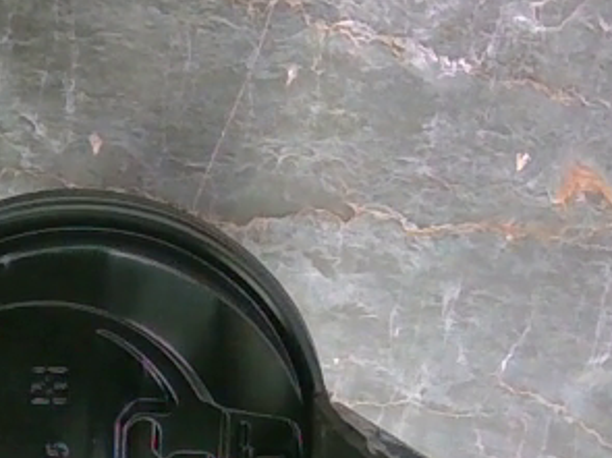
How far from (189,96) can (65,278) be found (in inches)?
5.03

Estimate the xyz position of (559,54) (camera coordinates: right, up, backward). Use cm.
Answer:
(6.8, 4.8, -28.2)

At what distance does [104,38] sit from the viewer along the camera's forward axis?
247mm

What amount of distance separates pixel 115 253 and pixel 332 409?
0.137 feet

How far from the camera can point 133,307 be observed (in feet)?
0.454

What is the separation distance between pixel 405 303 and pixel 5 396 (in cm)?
16.7

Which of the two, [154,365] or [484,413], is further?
[484,413]

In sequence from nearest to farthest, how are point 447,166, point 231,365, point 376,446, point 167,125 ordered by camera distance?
point 376,446 < point 231,365 < point 167,125 < point 447,166

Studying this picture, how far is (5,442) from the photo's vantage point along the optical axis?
13.4 cm

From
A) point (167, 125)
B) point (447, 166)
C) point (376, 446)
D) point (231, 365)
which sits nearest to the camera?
point (376, 446)

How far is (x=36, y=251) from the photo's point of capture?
0.446ft

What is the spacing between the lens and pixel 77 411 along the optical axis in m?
0.137

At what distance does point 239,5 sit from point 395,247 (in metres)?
0.083

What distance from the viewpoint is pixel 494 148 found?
282 millimetres

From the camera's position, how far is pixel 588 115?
0.288m

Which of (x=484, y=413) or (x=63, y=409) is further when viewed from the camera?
(x=484, y=413)

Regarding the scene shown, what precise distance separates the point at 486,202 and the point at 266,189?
0.065 metres

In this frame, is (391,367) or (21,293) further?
(391,367)

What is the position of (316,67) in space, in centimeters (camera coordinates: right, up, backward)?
(0.1, 4.5, -26.4)

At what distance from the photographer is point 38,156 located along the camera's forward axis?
0.808ft

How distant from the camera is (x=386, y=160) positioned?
27.4cm

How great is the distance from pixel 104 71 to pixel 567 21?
0.428 feet

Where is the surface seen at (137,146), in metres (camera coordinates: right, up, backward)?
(-0.047, 0.024, -0.253)
